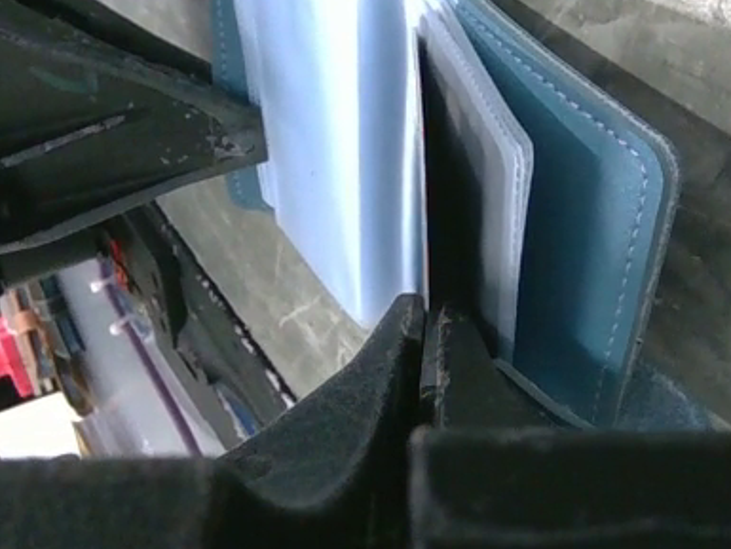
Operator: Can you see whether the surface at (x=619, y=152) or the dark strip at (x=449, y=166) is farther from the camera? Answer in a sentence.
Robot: From the camera's viewpoint, the farther of the surface at (x=619, y=152) and the dark strip at (x=449, y=166) is the dark strip at (x=449, y=166).
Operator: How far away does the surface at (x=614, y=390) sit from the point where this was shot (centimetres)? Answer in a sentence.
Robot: From the viewpoint of this photo, the surface at (x=614, y=390) is 13.1cm away.
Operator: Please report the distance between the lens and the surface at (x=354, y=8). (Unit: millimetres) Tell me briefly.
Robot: The camera is separated from the surface at (x=354, y=8) by 158mm.
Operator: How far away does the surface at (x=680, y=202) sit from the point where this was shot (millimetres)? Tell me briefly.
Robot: The surface at (x=680, y=202) lies at roughly 126mm from the camera.
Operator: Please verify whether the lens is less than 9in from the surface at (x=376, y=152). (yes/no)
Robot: Yes
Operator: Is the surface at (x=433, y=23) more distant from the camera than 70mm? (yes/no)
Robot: Yes
